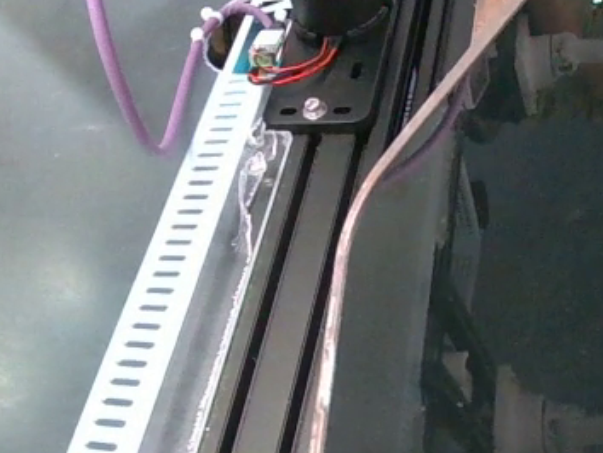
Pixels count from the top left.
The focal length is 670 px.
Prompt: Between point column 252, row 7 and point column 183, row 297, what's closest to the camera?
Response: Point column 183, row 297.

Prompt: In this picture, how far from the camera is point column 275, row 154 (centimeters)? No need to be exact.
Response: 42 centimeters.

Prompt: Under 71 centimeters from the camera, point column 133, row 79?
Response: Yes.

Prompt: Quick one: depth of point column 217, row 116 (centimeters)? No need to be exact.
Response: 45 centimeters.

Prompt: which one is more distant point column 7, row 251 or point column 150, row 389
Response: Point column 7, row 251.

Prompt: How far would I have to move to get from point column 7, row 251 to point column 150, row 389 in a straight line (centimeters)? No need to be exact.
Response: 15 centimeters.

